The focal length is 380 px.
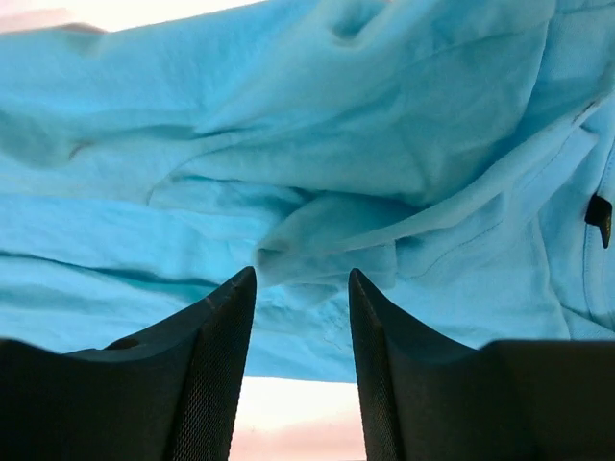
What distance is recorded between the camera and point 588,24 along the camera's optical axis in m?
0.125

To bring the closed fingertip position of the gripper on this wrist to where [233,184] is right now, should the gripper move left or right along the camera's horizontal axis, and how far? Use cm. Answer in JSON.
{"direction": "left", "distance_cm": 3.0}

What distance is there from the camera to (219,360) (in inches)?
3.66

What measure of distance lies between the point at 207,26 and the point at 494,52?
104 mm

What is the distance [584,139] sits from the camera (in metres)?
0.149

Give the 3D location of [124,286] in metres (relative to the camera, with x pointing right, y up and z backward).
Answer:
(-0.111, -0.034, -0.217)

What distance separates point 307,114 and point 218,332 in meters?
0.091

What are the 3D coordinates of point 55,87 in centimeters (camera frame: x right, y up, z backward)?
(-10.8, 5.8, -15.4)

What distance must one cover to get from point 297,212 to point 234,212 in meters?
0.032

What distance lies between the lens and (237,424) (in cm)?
30.1

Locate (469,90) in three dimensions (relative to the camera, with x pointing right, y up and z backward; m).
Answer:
(0.056, 0.050, -0.136)

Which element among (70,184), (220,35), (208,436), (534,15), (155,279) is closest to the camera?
(208,436)

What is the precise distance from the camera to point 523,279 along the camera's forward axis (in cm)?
19.2

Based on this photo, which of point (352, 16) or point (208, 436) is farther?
point (352, 16)

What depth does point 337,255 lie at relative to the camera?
16.7 cm

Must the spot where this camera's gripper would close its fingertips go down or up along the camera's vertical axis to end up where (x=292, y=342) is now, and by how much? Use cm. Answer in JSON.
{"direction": "down", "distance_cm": 5.2}

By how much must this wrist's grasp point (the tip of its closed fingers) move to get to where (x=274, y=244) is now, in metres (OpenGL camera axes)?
(-0.011, 0.012, -0.007)

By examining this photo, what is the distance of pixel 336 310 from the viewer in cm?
21.4

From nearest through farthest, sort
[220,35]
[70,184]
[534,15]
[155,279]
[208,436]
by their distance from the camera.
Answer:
[208,436] < [534,15] < [220,35] < [70,184] < [155,279]

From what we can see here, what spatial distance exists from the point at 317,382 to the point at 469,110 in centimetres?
20.5

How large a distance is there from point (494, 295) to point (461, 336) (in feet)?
0.122

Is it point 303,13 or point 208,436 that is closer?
point 208,436

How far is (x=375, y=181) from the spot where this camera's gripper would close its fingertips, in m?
0.048

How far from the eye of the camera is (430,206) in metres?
0.150

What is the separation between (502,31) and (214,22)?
102 millimetres

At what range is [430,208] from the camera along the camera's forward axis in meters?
0.149

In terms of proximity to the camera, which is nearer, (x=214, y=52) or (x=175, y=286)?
(x=214, y=52)
